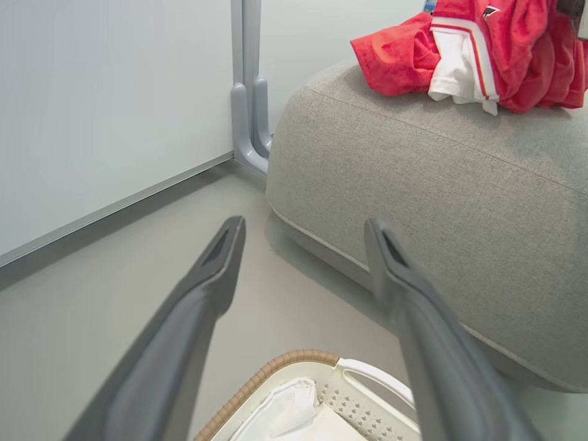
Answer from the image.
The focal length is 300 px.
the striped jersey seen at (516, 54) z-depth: 28 cm
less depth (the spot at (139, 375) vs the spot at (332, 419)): the spot at (139, 375)
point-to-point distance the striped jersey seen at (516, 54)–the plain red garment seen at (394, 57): 12 cm
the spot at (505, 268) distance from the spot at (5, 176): 61 cm
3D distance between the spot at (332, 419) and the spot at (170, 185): 50 cm
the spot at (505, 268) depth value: 31 cm
